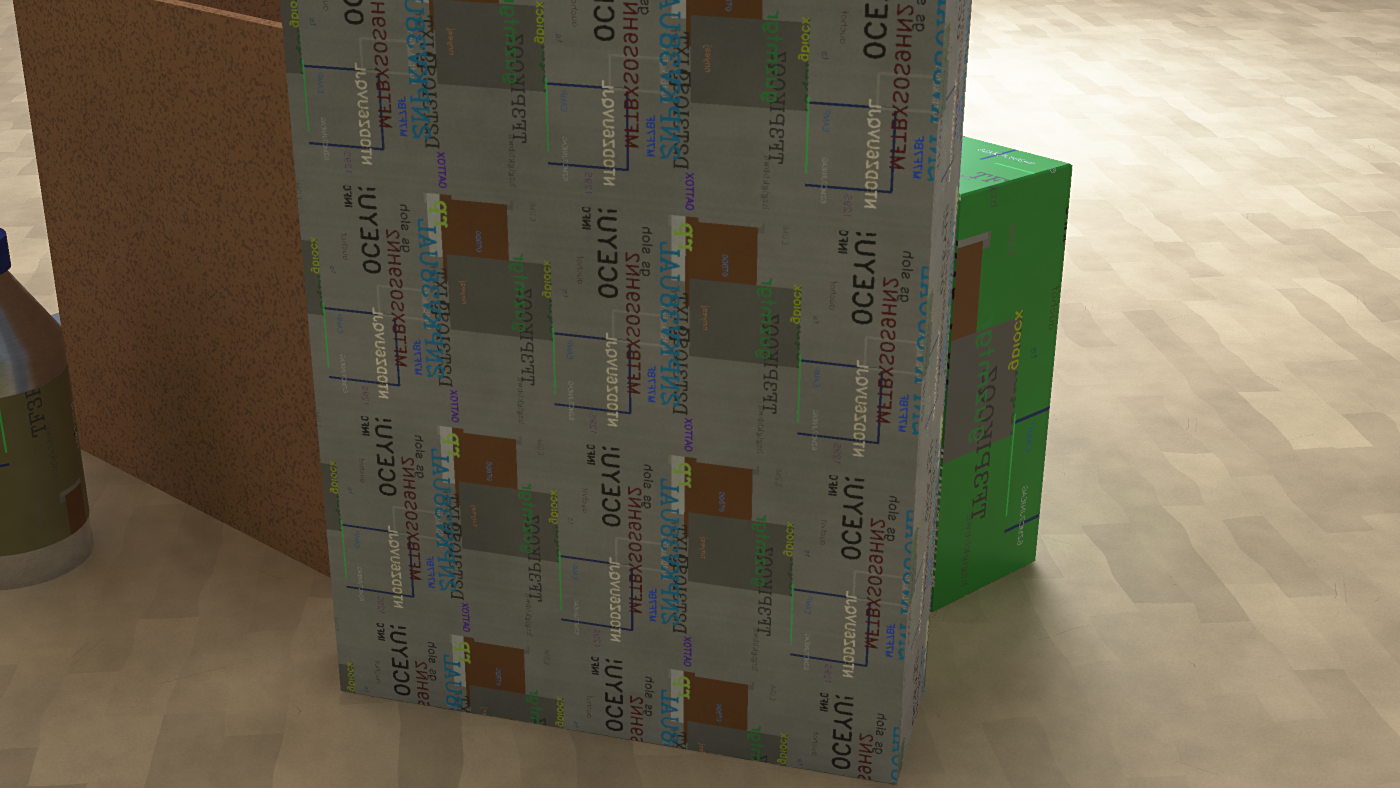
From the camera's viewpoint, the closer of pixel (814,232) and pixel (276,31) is pixel (814,232).
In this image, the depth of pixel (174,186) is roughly 68.3cm.
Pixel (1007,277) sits 63.7cm from the camera.
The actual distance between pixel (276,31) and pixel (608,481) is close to 20.4cm.
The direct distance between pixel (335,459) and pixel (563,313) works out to 10.3cm.
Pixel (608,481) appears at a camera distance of 55.4cm.
